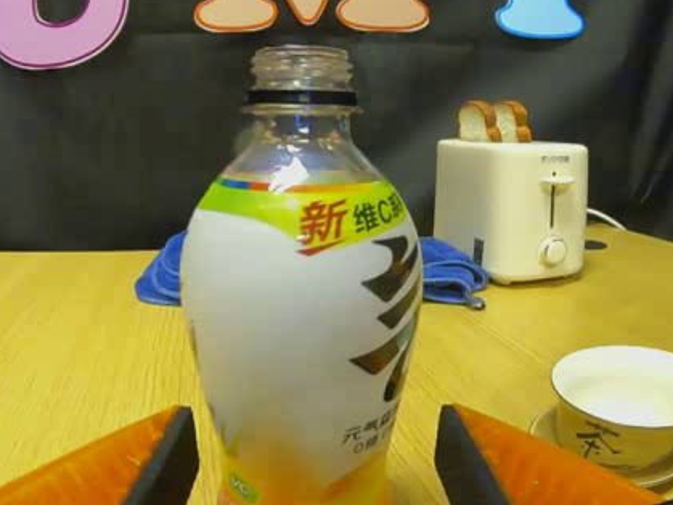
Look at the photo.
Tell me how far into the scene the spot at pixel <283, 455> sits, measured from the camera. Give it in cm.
12.4
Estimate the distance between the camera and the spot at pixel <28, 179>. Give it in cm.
64.2
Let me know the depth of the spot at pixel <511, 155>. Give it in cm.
47.3
